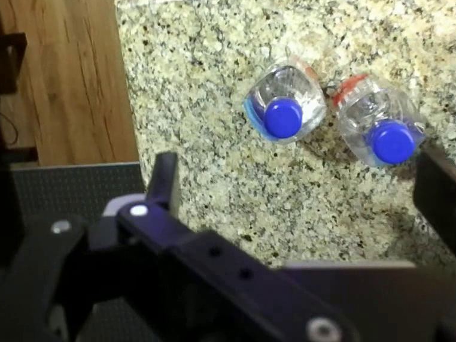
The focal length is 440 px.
Estimate the blue cap at (283, 116)'s real width, not how big it looks in the image. (Unit: cm) Return JSON.
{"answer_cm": 2.9}
